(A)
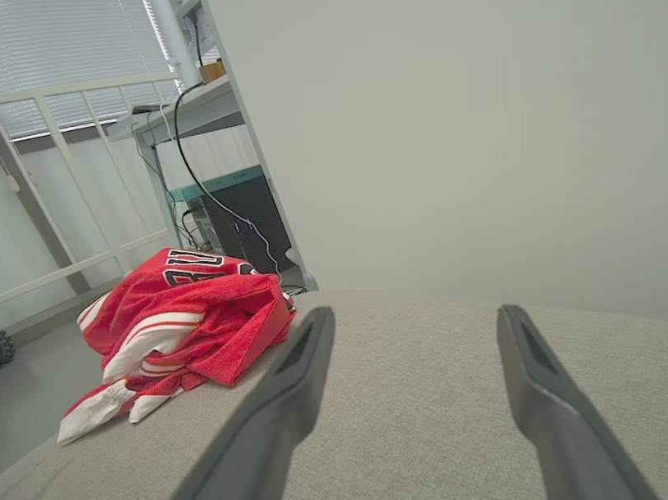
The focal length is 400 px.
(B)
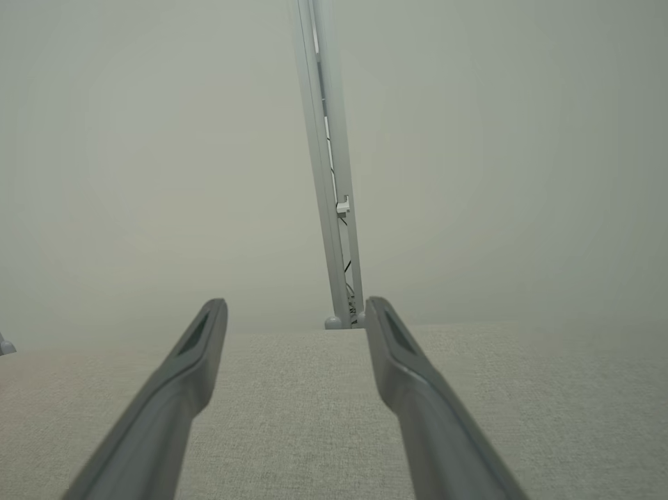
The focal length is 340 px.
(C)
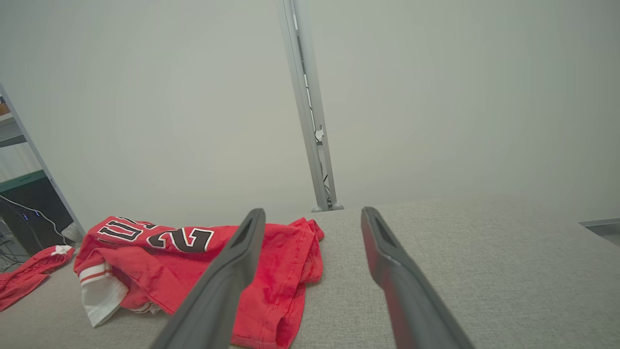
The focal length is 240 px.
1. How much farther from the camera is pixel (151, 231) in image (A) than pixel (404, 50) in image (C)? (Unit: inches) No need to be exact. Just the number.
74
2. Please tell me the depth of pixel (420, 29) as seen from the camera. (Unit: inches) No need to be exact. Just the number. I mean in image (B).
23
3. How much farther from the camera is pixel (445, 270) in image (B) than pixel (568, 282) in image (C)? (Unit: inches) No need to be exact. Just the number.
19
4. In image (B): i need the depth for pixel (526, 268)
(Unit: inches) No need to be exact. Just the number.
27
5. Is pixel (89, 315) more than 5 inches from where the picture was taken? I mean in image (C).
yes
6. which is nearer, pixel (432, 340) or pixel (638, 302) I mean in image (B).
pixel (432, 340)
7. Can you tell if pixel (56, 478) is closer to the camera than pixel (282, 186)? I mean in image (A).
yes
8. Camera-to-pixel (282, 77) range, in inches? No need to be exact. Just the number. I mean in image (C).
25
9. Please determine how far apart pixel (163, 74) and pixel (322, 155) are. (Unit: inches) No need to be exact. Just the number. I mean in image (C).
20
